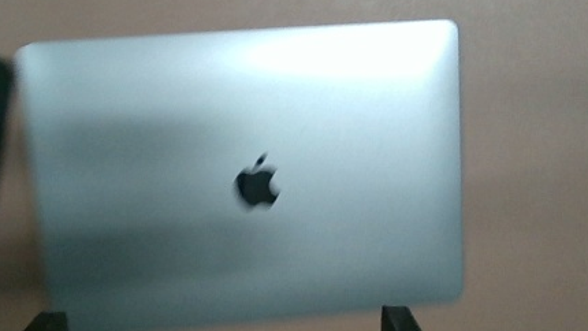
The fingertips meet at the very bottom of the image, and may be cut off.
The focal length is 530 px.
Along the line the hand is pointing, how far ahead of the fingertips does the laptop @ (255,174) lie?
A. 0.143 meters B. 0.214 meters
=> B
